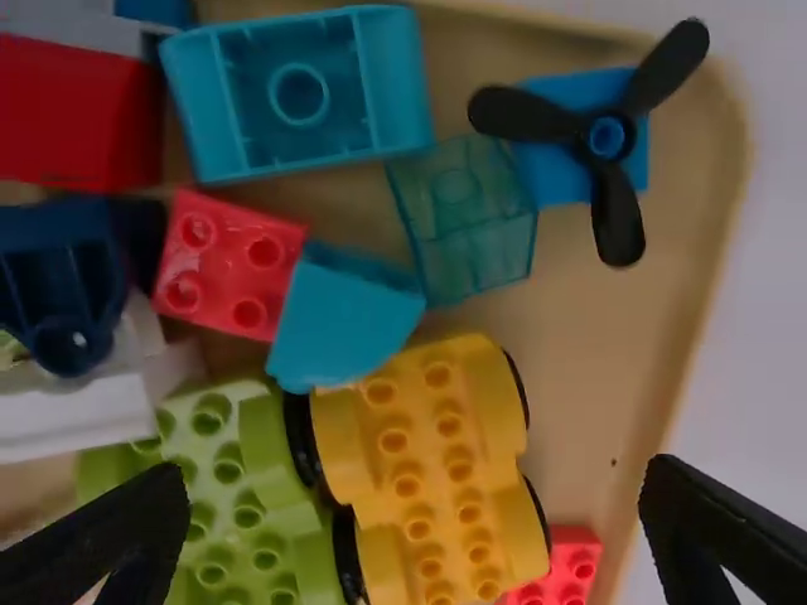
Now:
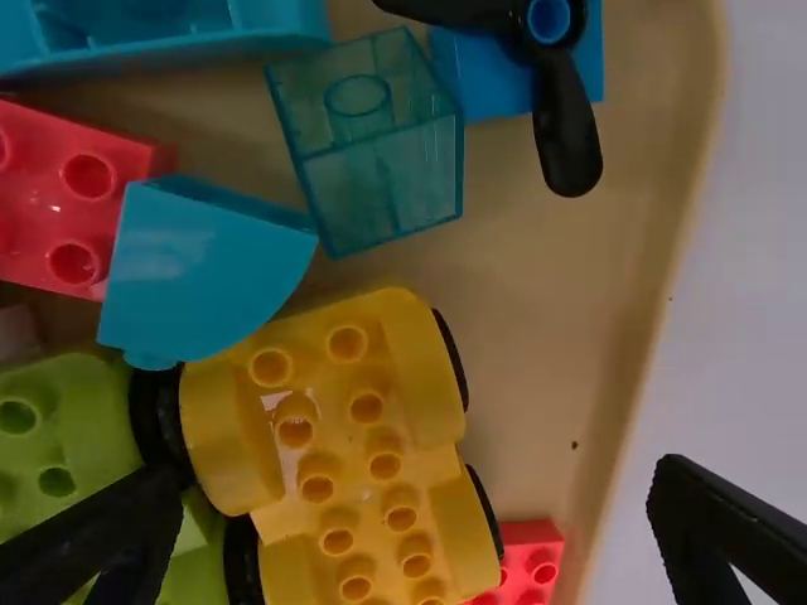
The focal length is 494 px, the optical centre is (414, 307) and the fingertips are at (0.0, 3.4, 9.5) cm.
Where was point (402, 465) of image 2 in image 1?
[473, 472]
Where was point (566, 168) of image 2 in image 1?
[616, 248]
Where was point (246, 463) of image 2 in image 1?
[358, 465]
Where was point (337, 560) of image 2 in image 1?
[417, 544]
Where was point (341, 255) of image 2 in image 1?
[435, 305]
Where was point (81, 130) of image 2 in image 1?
[263, 219]
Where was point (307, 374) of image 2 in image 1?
[406, 399]
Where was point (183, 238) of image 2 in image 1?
[332, 301]
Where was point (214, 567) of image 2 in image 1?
[327, 545]
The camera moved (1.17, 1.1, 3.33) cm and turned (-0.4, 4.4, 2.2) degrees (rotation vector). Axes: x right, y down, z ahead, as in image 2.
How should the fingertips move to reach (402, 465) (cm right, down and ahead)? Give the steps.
Match in image 1: (473, 472)
Lens distortion: small
With the camera's turn undone = (473, 472) rotated by (0.4, -4.4, -2.2) degrees = (441, 465)
Parallax in x = 441 − 402 = 39 px
Pixels from centre = 441 − 414 = 27 px
Depth = (focal length × move right − pixels from centre × move ahead) ÷ parallax = (494 × 1.17 − 27 × 3.33) ÷ 39 = (577.98 − 89.91) ÷ 39 = 488.07 ÷ 39 = 12.5 cm
Right of the camera = (x − centre x) × depth ÷ focal length = (402 − 414) × 12.5 ÷ 494 = -0.3 cm
Down from the camera = (y − centre y) × depth ÷ focal length = (465 − 307) × 12.5 ÷ 494 = 4.0 cm
From the fingertips = (right, down, depth) − fingertips = (-0.3, 4.0, 12.5) − (0.0, 3.4, 9.5) = (-0.3, 0.6, 3.0) cm
If I closed now, would that point be between the fingertips? no
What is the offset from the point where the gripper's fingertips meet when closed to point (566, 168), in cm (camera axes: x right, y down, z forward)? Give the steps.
Match in image 1: (616, 248)
Lens distortion: small
With the camera's turn undone = (616, 248) rotated by (0.4, -4.4, -2.2) degrees = (571, 239)
Parallax in y = 239 − 168 = 71 px
Pixels from centre = 239 − 307 = -68 px
Depth = (focal length × move down − pixels from centre × move ahead) ÷ parallax = (494 × 1.1 − (-68) × 3.33) ÷ 71 = (543.4 − (-226.44)) ÷ 71 = 769.84 ÷ 71 = 10.8 cm
Right of the camera = (x − centre x) × depth ÷ focal length = (566 − 414) × 10.8 ÷ 494 = 3.3 cm
Down from the camera = (y − centre y) × depth ÷ focal length = (168 − 307) × 10.8 ÷ 494 = -3.0 cm
From the fingertips = (right, down, depth) − fingertips = (3.3, -3.0, 10.8) − (0.0, 3.4, 9.5) = (3.3, -6.4, 1.3) cm
If I closed now, would that point be between the fingertips? no
